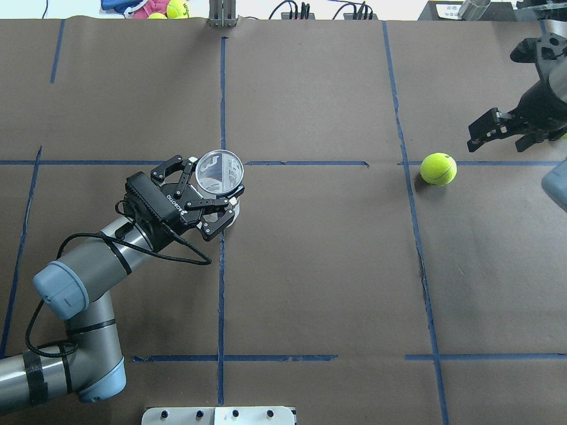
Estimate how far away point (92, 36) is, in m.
1.014
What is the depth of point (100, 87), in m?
0.964
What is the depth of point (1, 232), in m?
0.830
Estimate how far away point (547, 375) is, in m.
0.754
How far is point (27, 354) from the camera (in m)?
0.594
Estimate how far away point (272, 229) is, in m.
0.845
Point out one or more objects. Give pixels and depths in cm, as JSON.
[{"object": "white tennis ball can", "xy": [219, 171], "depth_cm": 74.5}, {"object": "yellow ball among toys", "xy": [176, 9], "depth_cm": 111.6}, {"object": "pink and blue toy pile", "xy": [131, 9], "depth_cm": 116.4}, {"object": "aluminium frame post", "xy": [221, 12], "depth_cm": 99.0}]
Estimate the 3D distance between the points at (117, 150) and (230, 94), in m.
0.291
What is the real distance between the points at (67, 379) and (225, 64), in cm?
74.5
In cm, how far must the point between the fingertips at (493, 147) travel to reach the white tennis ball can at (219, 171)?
49.2
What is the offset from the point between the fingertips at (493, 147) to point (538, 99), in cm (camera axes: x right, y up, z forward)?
-2.7, 4.6, -14.4
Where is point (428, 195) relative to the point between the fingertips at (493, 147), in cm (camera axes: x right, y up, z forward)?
-5.3, -8.1, 13.3
